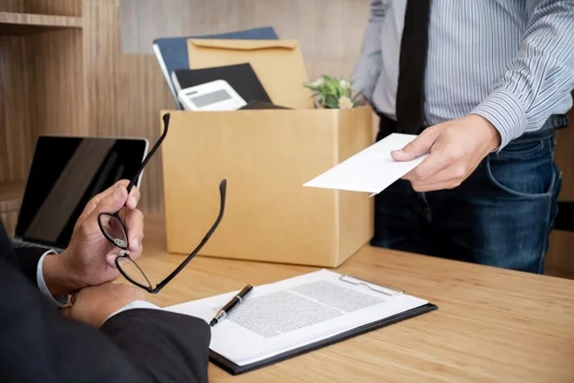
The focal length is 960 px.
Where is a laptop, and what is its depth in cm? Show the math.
Position in the image: (71, 183)
Edge pixels: (13, 238), (144, 138)
Span in pixels = sqrt((144 - 13)^2 + (238 - 138)^2) = 165 px
True span: about 30.0 cm
Distance from the camera = focal length * true span / span in pixels = 960 * 30.0 / 165 = 174.5 cm
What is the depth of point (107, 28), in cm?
196.2
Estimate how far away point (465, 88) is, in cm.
171.5
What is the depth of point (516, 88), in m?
1.488
